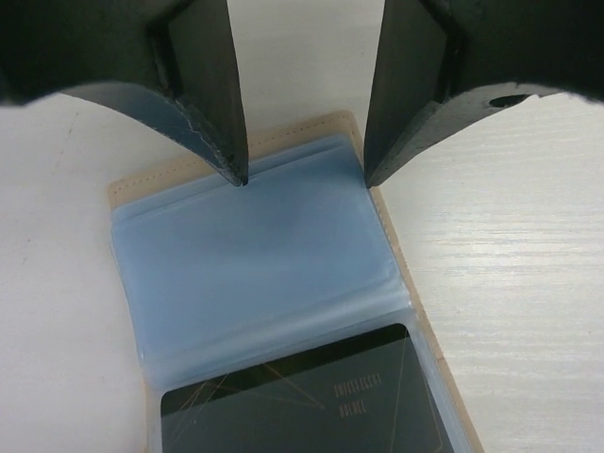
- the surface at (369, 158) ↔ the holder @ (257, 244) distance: 5 centimetres
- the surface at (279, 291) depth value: 14 centimetres
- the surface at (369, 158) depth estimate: 13 centimetres
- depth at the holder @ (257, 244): 15 centimetres
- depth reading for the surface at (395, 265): 14 centimetres
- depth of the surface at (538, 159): 15 centimetres
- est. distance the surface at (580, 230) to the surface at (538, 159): 3 centimetres
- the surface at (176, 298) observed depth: 15 centimetres
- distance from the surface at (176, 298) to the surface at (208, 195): 4 centimetres
